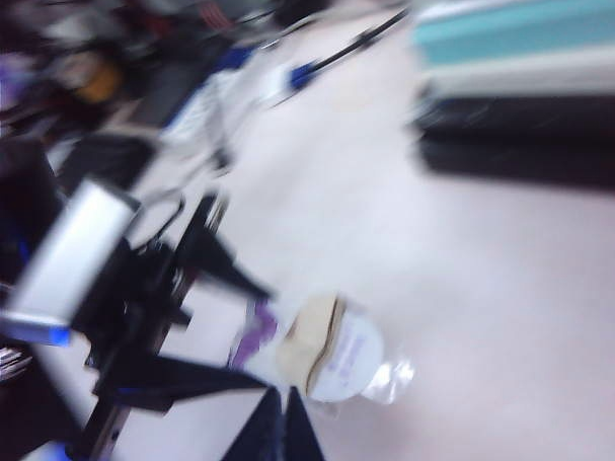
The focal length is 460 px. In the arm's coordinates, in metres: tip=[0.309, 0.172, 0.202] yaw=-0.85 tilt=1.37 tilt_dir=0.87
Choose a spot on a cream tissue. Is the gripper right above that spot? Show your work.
Cream tissue: at (310, 344)
Spot straight below the gripper: below the picture
Error right in the picture ~ -0.060 m
Error up in the picture ~ 0.068 m
Picture right, in the arm's axes = (cos(yaw), sin(yaw)) = (cos(-0.85), sin(-0.85)) = (0.660, -0.751)
Picture up, in the arm's axes = (-sin(yaw), cos(yaw)) = (0.751, 0.660)
Move = error right * picture right + error up * picture up = -0.060 * (0.660, -0.751) + 0.068 * (0.751, 0.660) = (0.011, 0.090) m
New position = tip + move = (0.309, 0.172) + (0.011, 0.090) = (0.320, 0.262) m
Length of the move = sqrt(0.011**2 + 0.090**2) = 0.091 m
Lined up (within 0.02 m)? 0.091 >= 0.02, so no
